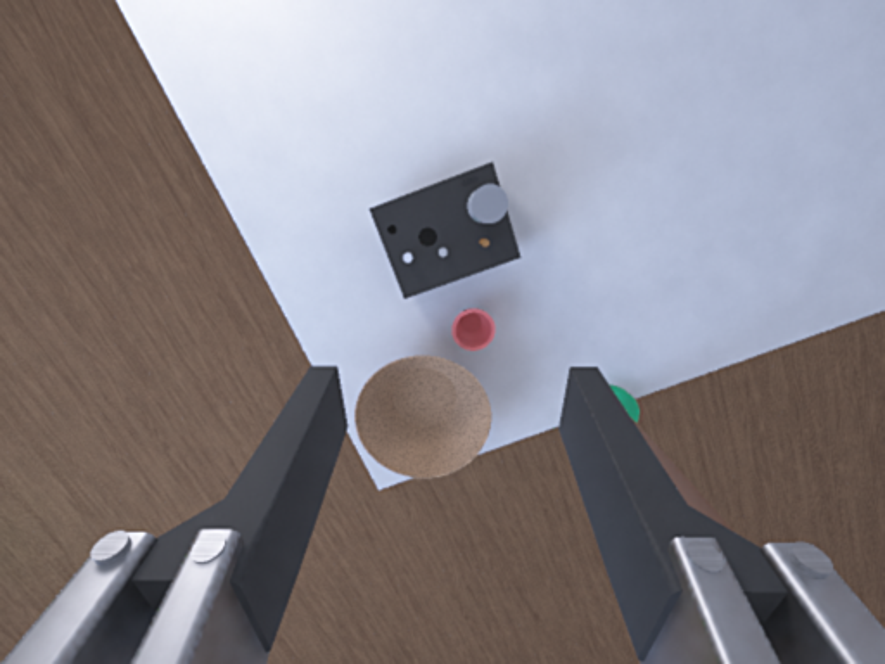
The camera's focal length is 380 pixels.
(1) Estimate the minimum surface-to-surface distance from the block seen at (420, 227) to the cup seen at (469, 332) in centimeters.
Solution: about 4.7 centimetres
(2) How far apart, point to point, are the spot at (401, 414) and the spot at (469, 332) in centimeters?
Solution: about 16.6 centimetres
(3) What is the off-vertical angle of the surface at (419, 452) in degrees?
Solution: about 33°
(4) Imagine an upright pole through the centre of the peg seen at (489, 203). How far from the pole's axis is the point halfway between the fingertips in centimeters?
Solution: about 8.1 centimetres
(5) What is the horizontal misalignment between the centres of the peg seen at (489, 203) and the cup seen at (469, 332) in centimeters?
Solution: about 15.9 centimetres
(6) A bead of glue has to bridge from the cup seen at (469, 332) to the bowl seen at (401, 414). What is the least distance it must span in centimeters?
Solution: about 2.6 centimetres
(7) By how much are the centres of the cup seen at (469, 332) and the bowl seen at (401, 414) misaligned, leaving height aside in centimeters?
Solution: about 13.7 centimetres
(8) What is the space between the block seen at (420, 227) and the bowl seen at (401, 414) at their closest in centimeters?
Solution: about 7.6 centimetres
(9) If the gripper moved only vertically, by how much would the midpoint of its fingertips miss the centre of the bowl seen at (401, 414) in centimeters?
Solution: about 21.5 centimetres
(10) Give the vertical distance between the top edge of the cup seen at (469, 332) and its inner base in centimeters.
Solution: about 3.7 centimetres
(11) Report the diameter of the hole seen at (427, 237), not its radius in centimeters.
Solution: about 2.2 centimetres
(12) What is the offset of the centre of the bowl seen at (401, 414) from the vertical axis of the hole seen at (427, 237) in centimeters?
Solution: about 24.3 centimetres
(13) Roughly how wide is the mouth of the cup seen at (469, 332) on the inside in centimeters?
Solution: about 4.9 centimetres
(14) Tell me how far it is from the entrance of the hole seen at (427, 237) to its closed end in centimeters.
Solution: about 1.6 centimetres
